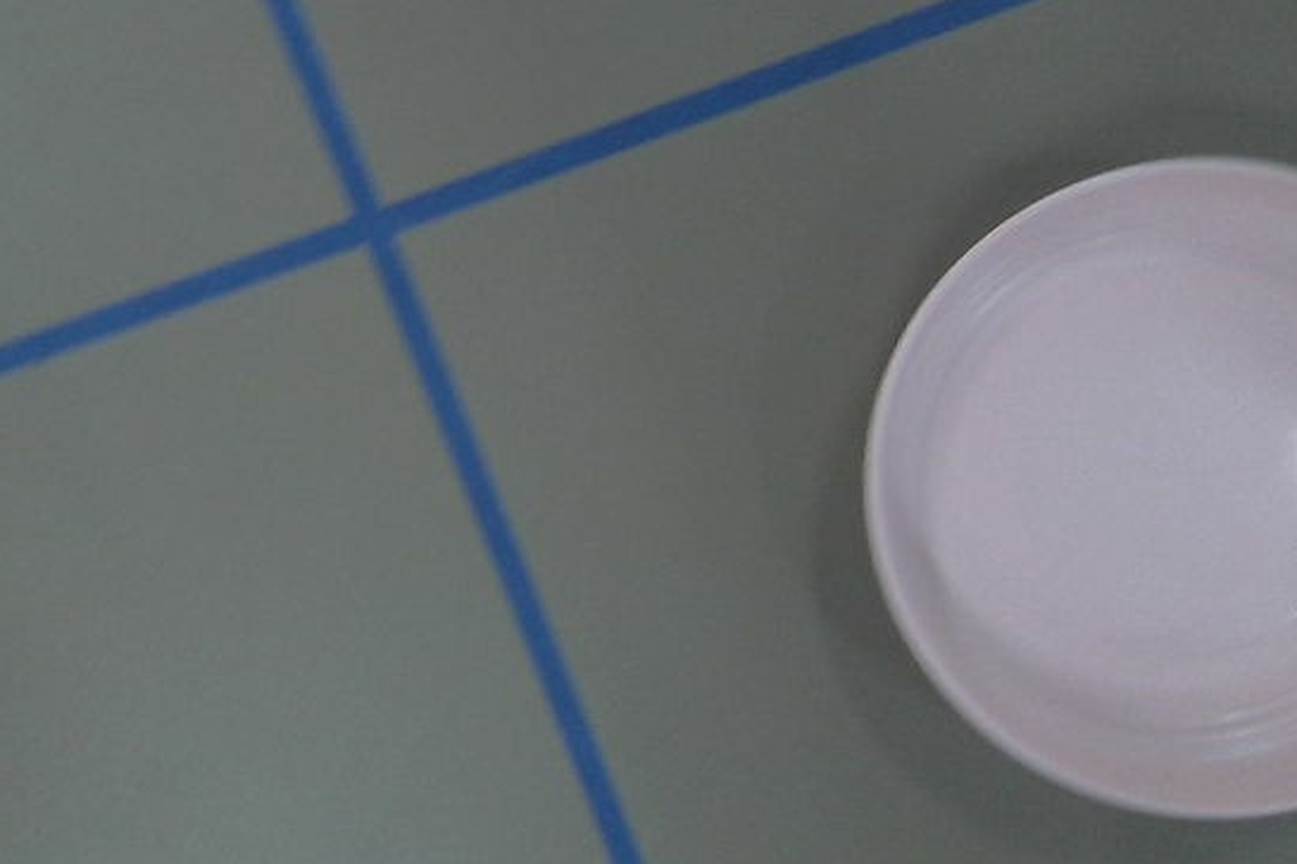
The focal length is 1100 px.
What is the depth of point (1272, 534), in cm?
33.8
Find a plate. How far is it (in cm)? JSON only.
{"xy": [1086, 439], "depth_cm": 34.1}
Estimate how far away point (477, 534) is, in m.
0.364
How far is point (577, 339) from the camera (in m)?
0.359
